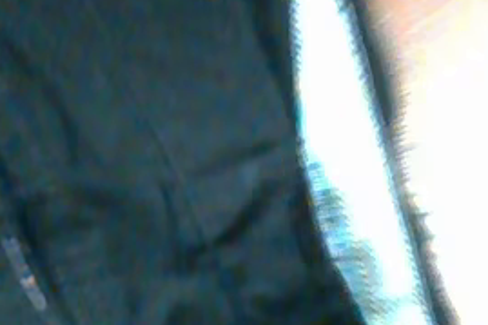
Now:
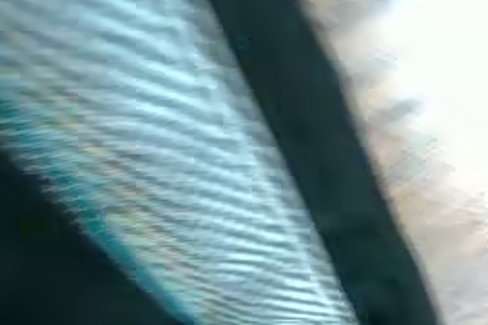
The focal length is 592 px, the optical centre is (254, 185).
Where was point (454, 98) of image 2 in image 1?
[484, 253]
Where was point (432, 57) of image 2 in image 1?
[475, 235]
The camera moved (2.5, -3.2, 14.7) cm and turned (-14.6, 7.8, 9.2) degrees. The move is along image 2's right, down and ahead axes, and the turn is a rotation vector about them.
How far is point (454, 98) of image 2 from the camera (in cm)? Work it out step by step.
Match in image 1: (484, 253)
Lens distortion: small
Corrected for the turn = (484, 253) rotated by (14.6, -7.8, -9.2) degrees = (393, 72)
Shift in x = 393 − 454 = -61 px
Pixels from centre = 393 − 254 = 139 px
Depth = (focal length × move right − pixels from centre × move ahead) ÷ shift = (592 × 2.5 − 139 × 14.7) ÷ (-61) = (1480 − 2043.3) ÷ (-61) = -563.3 ÷ (-61) = 9.2 cm
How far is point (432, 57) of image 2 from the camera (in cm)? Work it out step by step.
Match in image 1: (475, 235)
Lens distortion: small
Corrected for the turn = (475, 235) rotated by (14.6, -7.8, -9.2) degrees = (383, 55)
Shift in x = 383 − 432 = -49 px
Pixels from centre = 383 − 254 = 129 px
Depth = (focal length × move right − pixels from centre × move ahead) ÷ shift = (592 × 2.5 − 129 × 14.7) ÷ (-49) = (1480 − 1896.3) ÷ (-49) = -416.3 ÷ (-49) = 8.5 cm
